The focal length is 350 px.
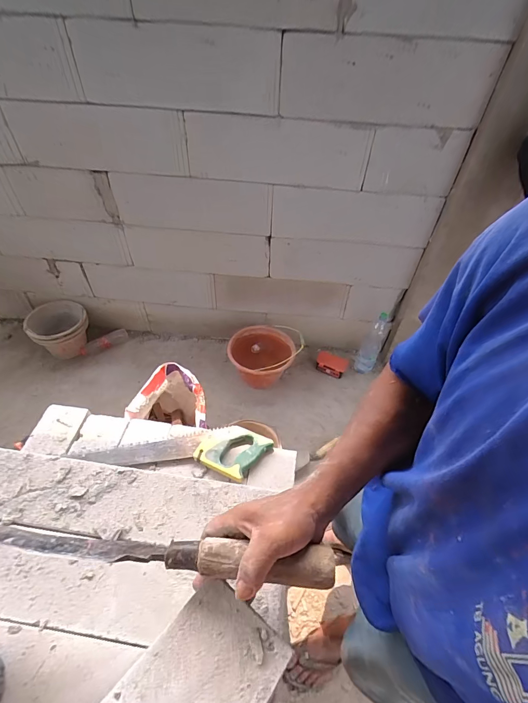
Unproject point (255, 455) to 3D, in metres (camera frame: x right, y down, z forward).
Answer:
(-0.018, 0.225, 0.748)

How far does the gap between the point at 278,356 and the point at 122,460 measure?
99.0 centimetres

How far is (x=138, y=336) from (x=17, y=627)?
4.884 ft

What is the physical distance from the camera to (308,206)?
4.045 feet

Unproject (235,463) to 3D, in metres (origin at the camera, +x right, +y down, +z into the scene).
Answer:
(-0.060, 0.239, 0.737)

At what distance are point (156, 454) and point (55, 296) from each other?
51.26 inches

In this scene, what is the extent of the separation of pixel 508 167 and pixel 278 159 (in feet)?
2.252

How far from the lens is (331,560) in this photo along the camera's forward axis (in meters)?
0.338

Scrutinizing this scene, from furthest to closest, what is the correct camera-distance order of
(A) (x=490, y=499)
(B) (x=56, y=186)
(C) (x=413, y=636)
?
1. (B) (x=56, y=186)
2. (C) (x=413, y=636)
3. (A) (x=490, y=499)

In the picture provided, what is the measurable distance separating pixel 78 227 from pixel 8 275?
1.781 ft

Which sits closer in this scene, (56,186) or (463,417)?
(463,417)

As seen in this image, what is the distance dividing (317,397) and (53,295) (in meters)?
1.351

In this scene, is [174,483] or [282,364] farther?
[282,364]

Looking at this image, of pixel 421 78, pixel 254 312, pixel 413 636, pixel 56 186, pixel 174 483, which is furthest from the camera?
pixel 254 312

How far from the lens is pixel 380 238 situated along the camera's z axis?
1260mm

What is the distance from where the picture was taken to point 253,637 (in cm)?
32.8

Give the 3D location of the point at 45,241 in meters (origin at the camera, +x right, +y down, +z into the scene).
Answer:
(-0.903, -0.456, 1.433)

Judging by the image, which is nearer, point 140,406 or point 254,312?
point 140,406

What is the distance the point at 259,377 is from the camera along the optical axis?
161.5cm

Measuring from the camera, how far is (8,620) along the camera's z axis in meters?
0.412

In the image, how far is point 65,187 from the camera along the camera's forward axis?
1265mm

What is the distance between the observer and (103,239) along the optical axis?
4.648 feet

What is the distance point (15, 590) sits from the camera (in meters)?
0.431
